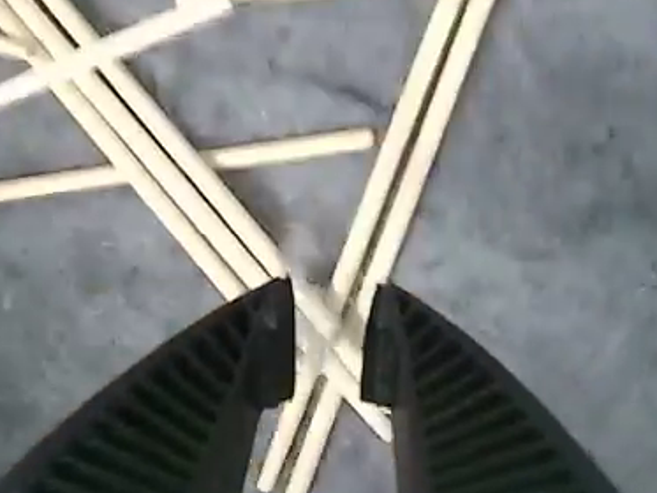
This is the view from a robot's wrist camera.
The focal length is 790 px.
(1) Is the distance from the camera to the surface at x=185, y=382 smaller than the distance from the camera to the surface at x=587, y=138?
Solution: Yes.
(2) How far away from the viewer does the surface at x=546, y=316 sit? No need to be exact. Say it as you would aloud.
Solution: Eight inches.
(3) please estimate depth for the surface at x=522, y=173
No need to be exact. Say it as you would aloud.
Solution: Eight inches.
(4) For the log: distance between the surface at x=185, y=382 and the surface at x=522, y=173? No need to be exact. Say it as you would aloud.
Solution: Five inches.
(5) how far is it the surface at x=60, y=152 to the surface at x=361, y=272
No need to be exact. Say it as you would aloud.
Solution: Four inches.
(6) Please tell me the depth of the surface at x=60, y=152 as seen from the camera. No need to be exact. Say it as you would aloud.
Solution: Nine inches.
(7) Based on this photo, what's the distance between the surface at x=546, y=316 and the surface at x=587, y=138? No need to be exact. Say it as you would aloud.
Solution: Two inches.
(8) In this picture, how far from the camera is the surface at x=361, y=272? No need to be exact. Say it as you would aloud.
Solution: Eight inches.
